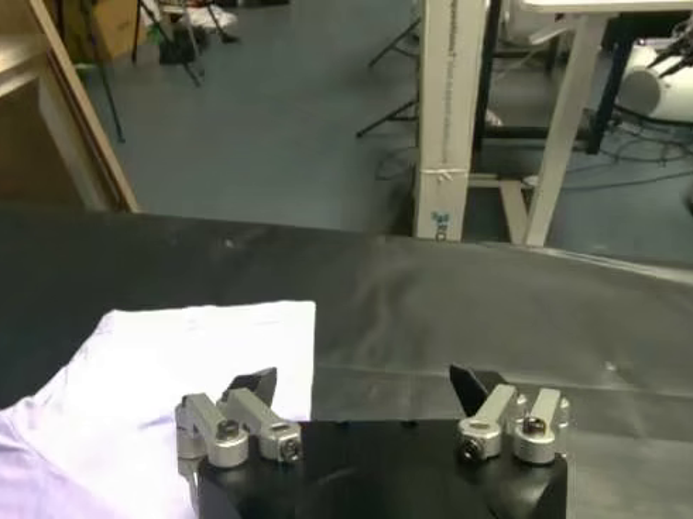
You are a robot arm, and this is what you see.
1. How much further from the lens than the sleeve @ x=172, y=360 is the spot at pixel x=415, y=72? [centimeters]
265.5 centimetres
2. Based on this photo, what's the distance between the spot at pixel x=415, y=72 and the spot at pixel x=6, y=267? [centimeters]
292.0 centimetres
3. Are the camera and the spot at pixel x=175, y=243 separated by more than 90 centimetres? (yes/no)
no
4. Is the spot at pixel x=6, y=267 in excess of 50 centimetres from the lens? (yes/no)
no
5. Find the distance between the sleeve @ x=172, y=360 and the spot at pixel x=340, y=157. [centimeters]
195.5 centimetres
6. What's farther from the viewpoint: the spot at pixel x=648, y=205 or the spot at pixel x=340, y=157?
the spot at pixel x=340, y=157
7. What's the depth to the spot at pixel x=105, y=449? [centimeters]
25.2 centimetres
